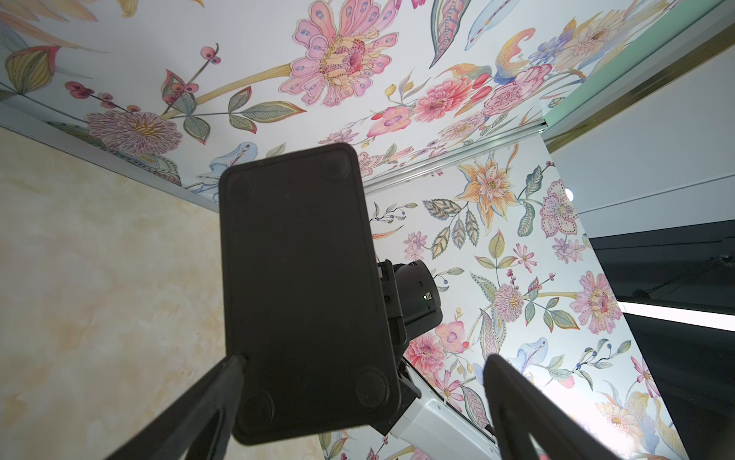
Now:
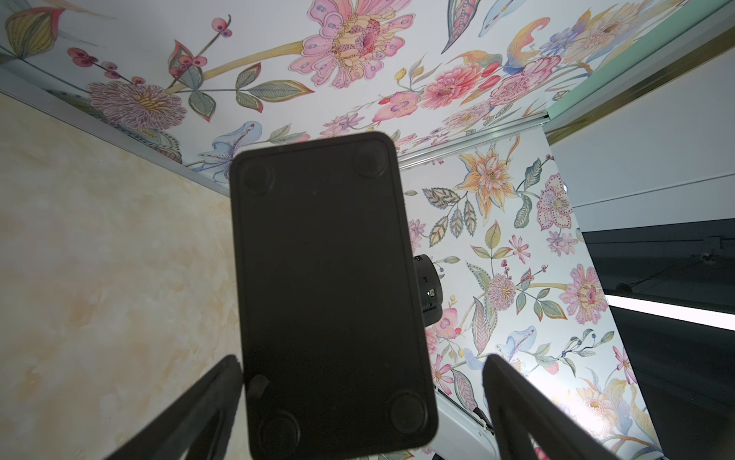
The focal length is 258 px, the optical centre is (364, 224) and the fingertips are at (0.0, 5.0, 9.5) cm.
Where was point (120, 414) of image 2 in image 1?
[107, 440]
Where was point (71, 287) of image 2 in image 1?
[63, 310]
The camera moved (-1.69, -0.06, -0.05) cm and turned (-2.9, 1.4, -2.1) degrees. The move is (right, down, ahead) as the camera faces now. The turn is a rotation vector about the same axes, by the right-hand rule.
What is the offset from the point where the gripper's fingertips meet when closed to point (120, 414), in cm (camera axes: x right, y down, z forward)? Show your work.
Match in image 1: (107, 440)
Lens distortion: small
Without the rotation = (107, 440) rotated by (2.9, -1.4, 2.1) degrees = (97, 414)
Shift in x = 97 - 120 = -23 px
Pixels from centre = 97 - 364 = -267 px
Depth = (focal length * move right - pixels from centre * move ahead) / shift = (258 * (-1.69) - (-267) * (-0.05)) / (-23) = (-436.02 - 13.35) / (-23) = -449.37 / (-23) = 19.5 cm
Right of the camera: about -18.5 cm
Down from the camera: about 13.5 cm
From the fingertips = (right, down, depth) - fingertips = (-18.5, 13.5, 19.5) - (0.0, 5.0, 9.5) = (-18.5, 8.5, 10.0) cm
If I closed now, would that point be between the fingertips? no
